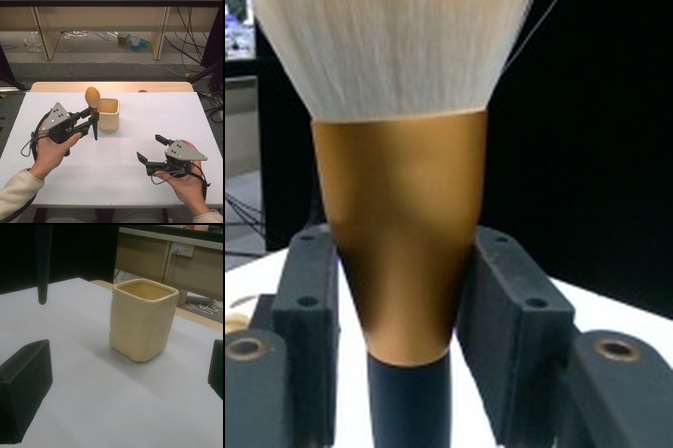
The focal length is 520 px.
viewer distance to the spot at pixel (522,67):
114 cm.
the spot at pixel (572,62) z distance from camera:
109 cm.
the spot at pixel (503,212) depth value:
124 cm.
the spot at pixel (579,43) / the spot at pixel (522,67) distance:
12 cm.
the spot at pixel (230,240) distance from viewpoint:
202 cm.
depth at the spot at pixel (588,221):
114 cm.
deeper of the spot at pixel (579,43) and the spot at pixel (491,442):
The spot at pixel (579,43).
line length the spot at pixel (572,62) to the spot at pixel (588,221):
33 cm.
